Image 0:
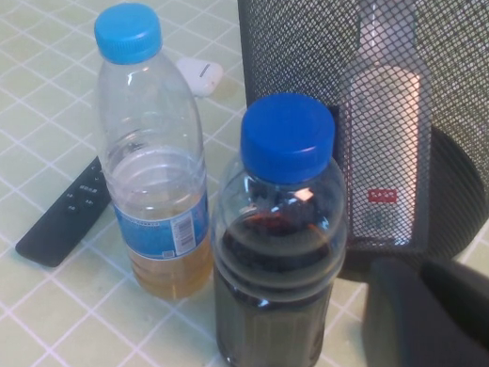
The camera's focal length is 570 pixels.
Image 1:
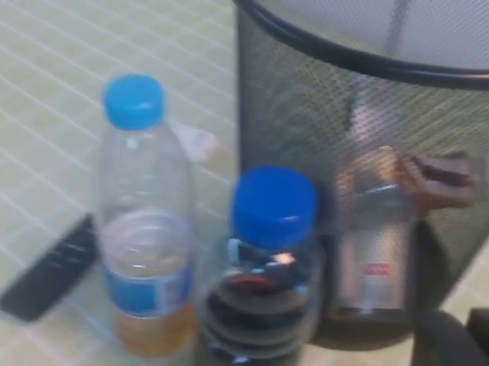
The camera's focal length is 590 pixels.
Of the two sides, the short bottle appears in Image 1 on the left.
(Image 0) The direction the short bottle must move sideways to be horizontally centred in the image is right.
